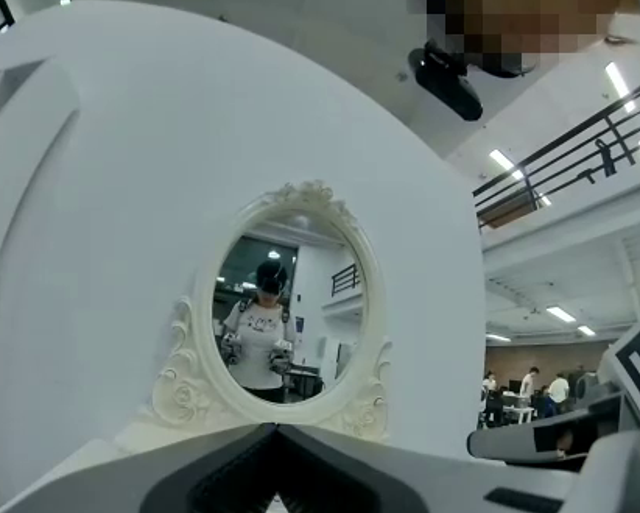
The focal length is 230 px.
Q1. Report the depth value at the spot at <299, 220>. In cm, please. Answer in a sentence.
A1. The spot at <299, 220> sits about 72.9 cm away.

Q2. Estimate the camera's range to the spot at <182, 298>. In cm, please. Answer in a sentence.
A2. I'd estimate 51.2 cm.

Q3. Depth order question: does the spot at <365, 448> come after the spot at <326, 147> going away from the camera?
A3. No

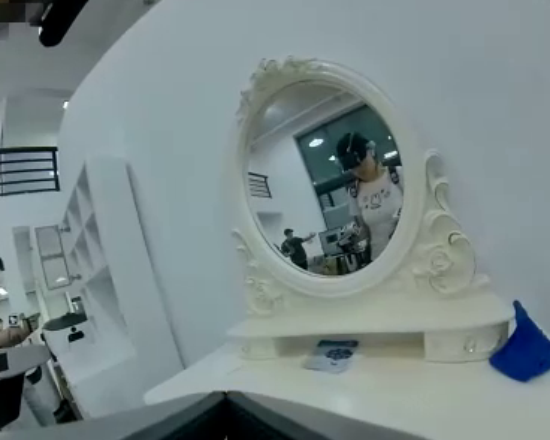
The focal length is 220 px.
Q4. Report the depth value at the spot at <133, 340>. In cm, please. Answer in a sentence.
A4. The spot at <133, 340> sits about 88.0 cm away.

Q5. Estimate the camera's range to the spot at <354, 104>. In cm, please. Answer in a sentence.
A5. I'd estimate 59.4 cm.

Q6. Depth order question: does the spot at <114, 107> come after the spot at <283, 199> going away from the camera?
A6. Yes

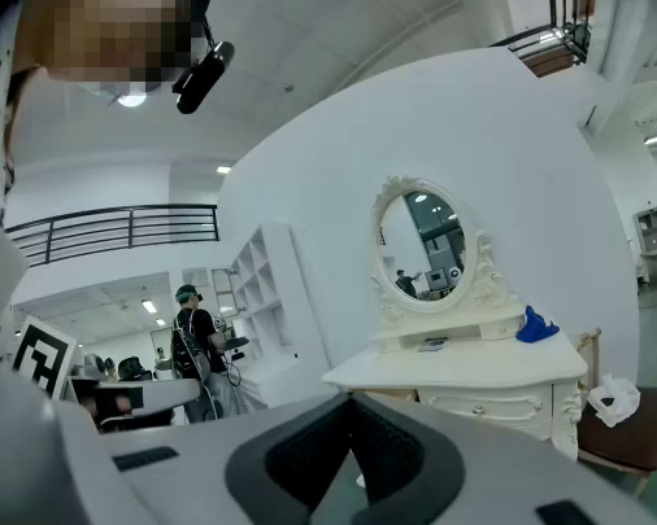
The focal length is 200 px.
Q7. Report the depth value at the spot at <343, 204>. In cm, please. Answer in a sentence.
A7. The spot at <343, 204> sits about 127.1 cm away.

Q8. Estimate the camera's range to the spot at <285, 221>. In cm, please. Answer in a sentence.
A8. I'd estimate 182.3 cm.

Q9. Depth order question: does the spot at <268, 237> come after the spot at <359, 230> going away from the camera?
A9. Yes

